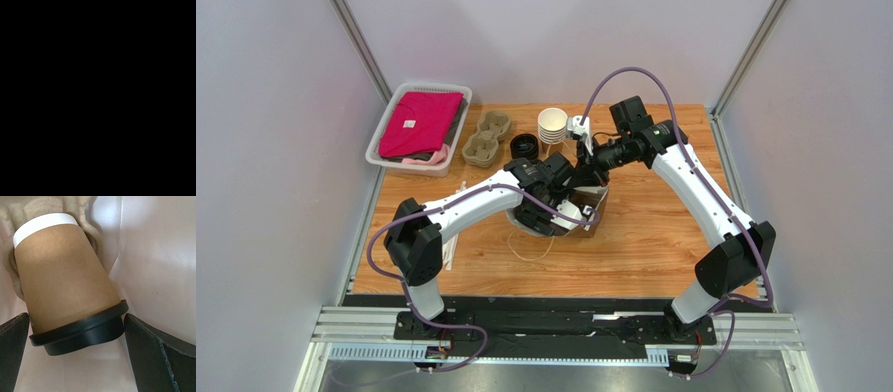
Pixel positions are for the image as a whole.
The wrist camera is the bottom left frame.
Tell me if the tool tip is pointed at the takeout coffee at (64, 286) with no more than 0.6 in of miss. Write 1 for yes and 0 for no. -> 0
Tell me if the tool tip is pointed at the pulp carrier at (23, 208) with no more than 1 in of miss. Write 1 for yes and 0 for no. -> 0
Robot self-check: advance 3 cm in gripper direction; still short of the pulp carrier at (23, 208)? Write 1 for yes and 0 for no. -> 1
